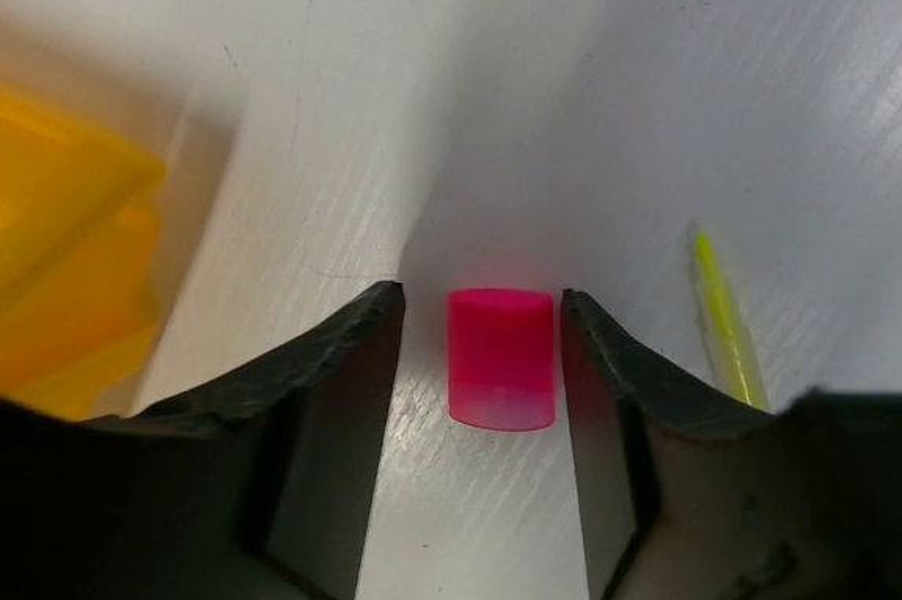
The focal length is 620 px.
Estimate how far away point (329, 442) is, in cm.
8.8
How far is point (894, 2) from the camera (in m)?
0.134
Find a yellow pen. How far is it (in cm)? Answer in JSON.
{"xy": [728, 338], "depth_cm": 14.8}
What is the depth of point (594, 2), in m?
0.141
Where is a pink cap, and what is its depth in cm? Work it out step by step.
Location: (500, 336)
Edge pixels: (501, 289), (501, 429)
Apparent size = 429 − 289 = 140 px
Real size ≈ 3.3 cm
Distance = focal length × real size / apparent size = 620 × 3.3 / 140 = 14.6 cm
